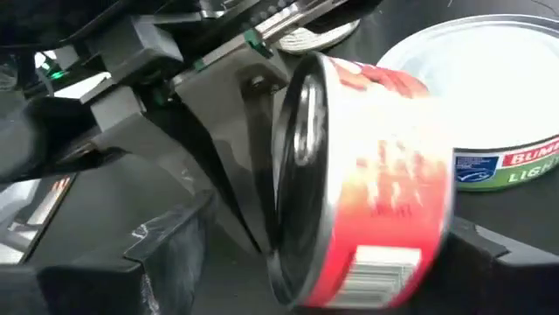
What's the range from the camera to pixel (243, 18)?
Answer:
4.0 in
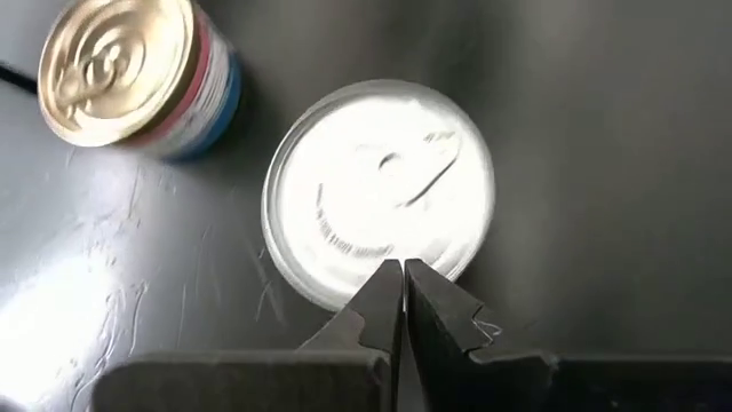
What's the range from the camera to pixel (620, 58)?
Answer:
6.0 in
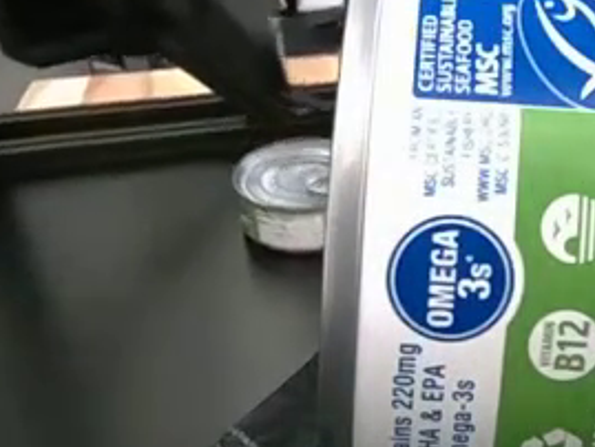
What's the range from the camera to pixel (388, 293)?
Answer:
2.4 in
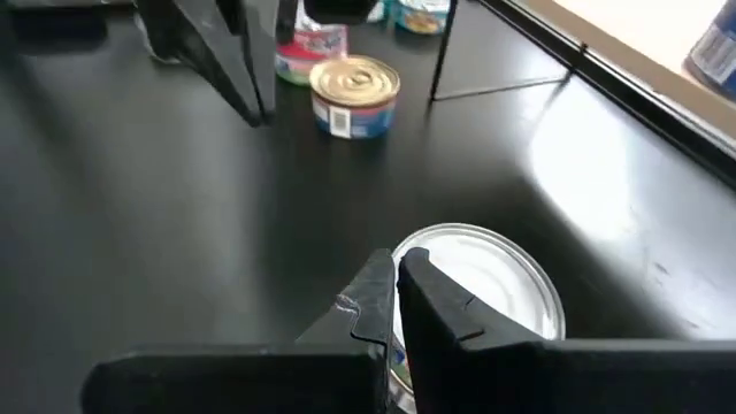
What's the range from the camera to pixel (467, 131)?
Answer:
15.2 in
